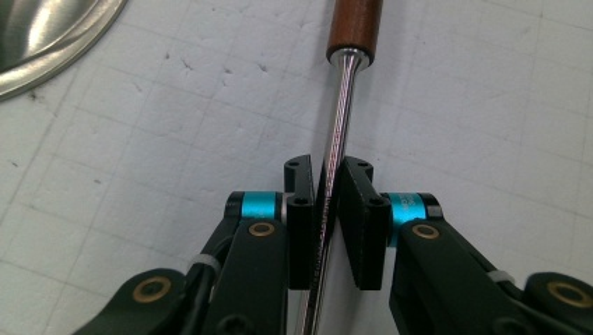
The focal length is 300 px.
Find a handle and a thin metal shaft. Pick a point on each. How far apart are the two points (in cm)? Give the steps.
Handle: pixel (347, 31), depth: about 9.4 cm
Thin metal shaft: pixel (348, 59), depth: about 9.3 cm
Gap across the image: about 0.9 cm
Depth gap = 9.4 - 9.3 = 0.1 cm
Distance = sqrt(gap across the image^2 + depth gap^2) = sqrt(0.9^2 + 0.1^2) = 0.9 cm
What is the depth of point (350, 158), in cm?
9.4
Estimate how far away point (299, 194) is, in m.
0.078
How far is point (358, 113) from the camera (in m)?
0.119
